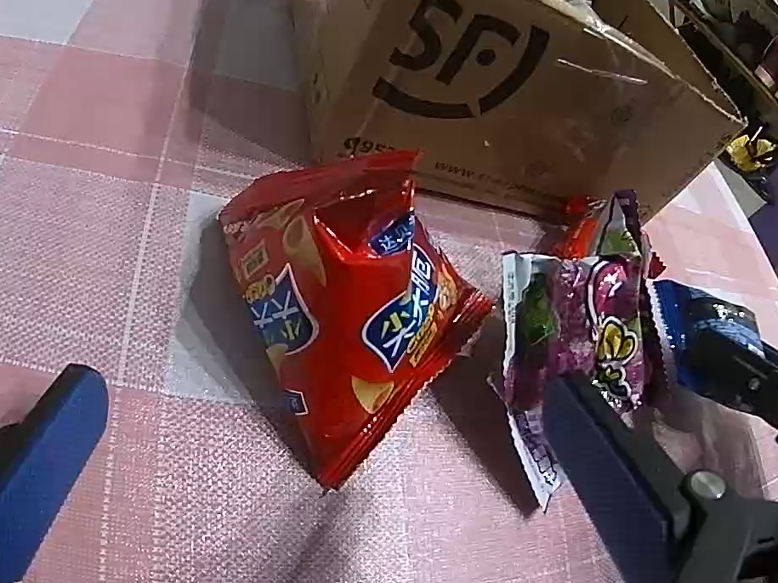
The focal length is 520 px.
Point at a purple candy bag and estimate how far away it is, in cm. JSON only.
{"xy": [587, 333], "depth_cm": 16.5}
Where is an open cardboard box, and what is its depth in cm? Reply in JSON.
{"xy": [476, 61], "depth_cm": 18.1}
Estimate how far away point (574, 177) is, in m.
0.235
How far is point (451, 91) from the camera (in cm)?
19.2
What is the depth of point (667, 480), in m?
0.067
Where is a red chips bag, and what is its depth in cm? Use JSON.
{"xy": [349, 308], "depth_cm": 13.3}
